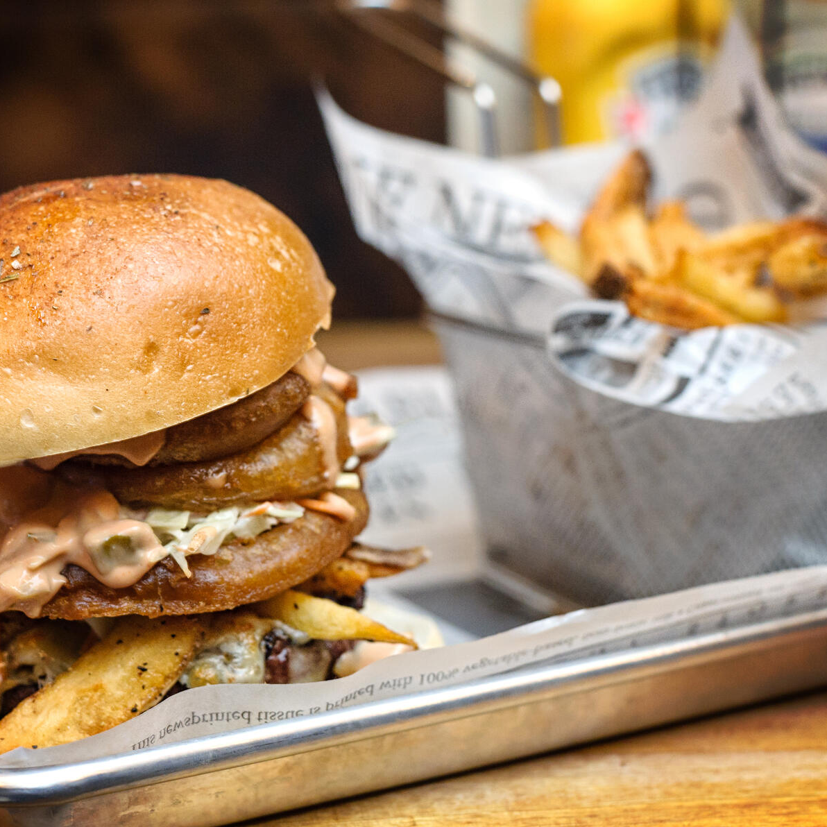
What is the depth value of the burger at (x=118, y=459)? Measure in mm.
382 mm.
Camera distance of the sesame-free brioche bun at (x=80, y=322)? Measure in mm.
363 mm.
